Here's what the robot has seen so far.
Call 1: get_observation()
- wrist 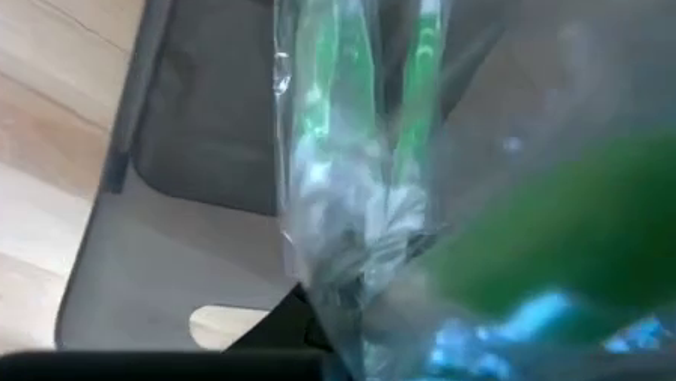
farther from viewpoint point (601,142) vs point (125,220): point (601,142)
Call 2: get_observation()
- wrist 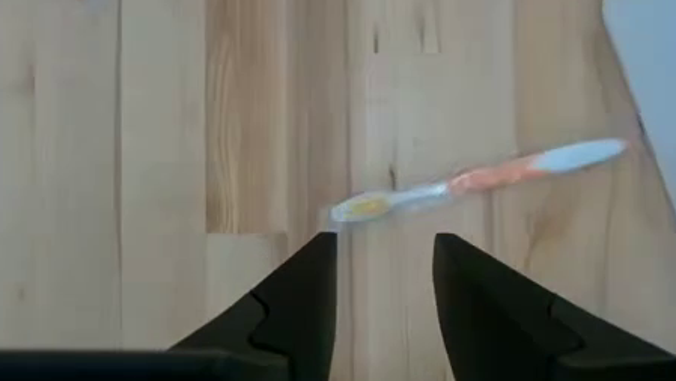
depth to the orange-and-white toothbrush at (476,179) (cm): 27.6
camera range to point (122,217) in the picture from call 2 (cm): 25.7
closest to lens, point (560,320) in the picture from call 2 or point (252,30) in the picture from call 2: point (560,320) in the picture from call 2
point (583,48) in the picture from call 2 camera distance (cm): 28.6
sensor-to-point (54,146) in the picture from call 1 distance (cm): 18.3
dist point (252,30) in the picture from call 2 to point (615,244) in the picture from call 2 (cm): 24.3
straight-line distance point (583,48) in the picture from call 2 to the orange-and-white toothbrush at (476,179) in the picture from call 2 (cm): 10.4
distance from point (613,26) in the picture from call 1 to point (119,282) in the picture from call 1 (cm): 25.0
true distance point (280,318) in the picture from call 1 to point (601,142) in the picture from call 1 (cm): 22.8
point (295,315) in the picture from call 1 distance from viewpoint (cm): 6.8
